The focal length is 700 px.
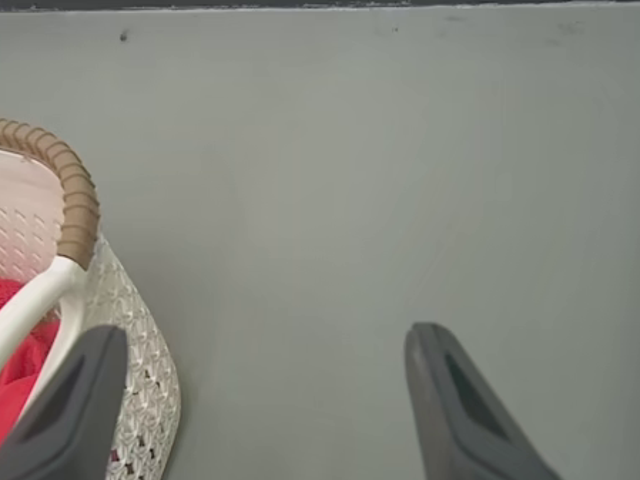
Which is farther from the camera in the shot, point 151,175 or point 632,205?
point 151,175

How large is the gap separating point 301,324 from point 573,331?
0.136m

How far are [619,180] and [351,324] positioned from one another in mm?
158

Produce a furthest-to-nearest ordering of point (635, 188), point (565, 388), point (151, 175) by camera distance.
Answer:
point (151, 175)
point (635, 188)
point (565, 388)

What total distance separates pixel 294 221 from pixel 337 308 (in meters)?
0.069

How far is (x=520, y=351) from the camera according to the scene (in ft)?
1.093

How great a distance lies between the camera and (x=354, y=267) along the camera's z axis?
0.388 metres

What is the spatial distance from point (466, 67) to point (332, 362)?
0.704ft

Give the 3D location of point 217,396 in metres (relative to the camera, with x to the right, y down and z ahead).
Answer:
(-0.054, 0.082, 0.360)

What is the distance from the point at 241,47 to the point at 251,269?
203mm

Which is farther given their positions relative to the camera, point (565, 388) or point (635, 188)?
point (635, 188)

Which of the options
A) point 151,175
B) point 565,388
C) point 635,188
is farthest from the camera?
point 151,175

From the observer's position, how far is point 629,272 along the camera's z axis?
0.344m

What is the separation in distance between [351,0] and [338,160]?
146 mm

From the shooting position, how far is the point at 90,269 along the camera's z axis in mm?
243

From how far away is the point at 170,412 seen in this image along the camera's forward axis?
0.331 meters

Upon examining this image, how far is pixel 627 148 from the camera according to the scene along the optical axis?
1.274 feet

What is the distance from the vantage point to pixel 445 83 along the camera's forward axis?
1.490 feet

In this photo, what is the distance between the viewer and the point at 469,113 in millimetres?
433

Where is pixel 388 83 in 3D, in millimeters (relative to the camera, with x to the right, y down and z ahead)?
(43, -100, 468)

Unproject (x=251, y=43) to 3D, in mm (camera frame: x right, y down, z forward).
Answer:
(-51, -143, 532)

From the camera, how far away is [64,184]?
0.851 feet
